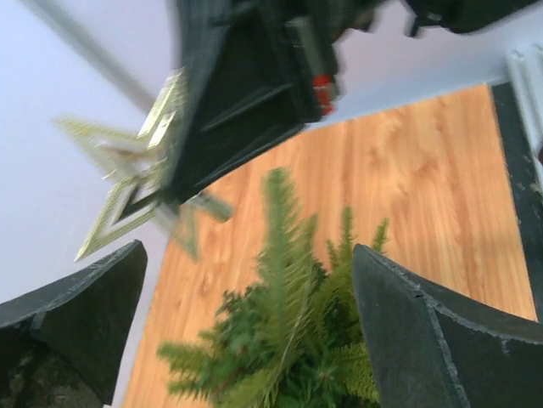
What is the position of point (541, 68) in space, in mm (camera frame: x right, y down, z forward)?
(452, -227, 640)

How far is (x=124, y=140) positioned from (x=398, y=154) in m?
0.619

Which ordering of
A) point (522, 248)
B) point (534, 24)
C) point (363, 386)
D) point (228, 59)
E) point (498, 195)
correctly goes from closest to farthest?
point (228, 59) → point (363, 386) → point (522, 248) → point (498, 195) → point (534, 24)

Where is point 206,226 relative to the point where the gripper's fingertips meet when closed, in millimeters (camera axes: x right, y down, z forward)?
(-143, 34, 699)

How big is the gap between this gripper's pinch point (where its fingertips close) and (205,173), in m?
0.047

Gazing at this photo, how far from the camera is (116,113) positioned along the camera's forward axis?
2.662 ft

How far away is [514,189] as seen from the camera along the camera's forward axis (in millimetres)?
571

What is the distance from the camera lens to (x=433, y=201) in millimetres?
614

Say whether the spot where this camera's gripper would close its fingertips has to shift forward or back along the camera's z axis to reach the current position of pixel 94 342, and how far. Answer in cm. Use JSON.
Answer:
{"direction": "back", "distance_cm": 5.2}

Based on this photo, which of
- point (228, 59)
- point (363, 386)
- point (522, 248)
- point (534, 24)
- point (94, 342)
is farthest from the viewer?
point (534, 24)

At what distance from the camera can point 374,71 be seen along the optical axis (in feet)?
2.429

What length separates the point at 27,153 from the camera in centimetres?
62.9

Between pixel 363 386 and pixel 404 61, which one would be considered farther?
pixel 404 61

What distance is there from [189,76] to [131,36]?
2.231 feet

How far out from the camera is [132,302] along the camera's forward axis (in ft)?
0.433

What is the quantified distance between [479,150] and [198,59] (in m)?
0.587

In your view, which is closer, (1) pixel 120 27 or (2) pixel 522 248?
(2) pixel 522 248

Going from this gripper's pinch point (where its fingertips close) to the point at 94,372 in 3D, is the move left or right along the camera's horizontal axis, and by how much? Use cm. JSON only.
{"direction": "left", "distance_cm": 3.9}

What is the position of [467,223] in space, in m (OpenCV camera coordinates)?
(0.295, 0.029, 0.572)

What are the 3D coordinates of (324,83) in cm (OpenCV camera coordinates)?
(2.6, -5.9, 18.3)

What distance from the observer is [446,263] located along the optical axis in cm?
55.7

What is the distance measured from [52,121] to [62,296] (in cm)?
72.1

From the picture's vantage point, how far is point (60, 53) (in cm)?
71.0

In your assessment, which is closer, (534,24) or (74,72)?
(534,24)

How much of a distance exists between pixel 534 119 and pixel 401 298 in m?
0.648

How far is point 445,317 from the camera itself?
82 millimetres

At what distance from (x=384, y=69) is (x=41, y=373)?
774 millimetres
